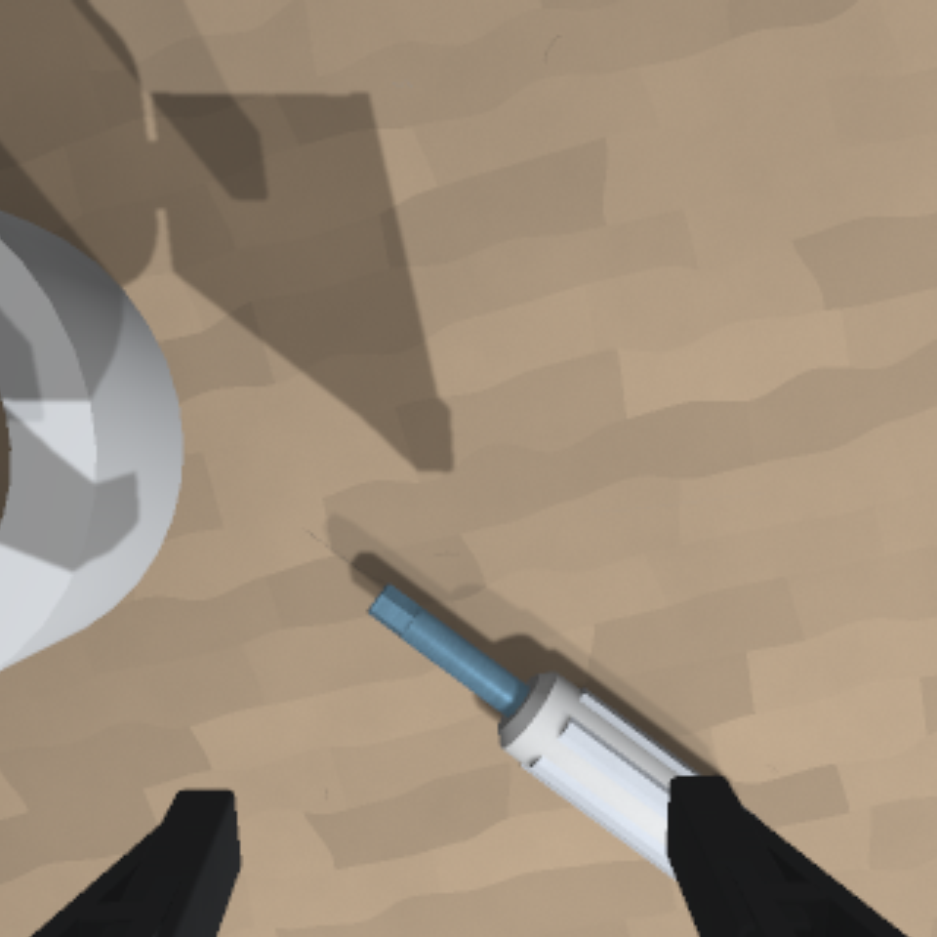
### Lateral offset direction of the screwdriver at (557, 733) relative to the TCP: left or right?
Right, that's it.

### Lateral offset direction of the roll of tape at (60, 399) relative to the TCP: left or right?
Left, that's it.

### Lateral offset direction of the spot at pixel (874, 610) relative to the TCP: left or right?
Right, that's it.

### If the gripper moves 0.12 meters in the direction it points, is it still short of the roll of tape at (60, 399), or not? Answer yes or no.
No

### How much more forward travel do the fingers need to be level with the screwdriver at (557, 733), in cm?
About 7.4 centimeters, forward only.

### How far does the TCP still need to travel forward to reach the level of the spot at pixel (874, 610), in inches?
Still 3.7 inches.

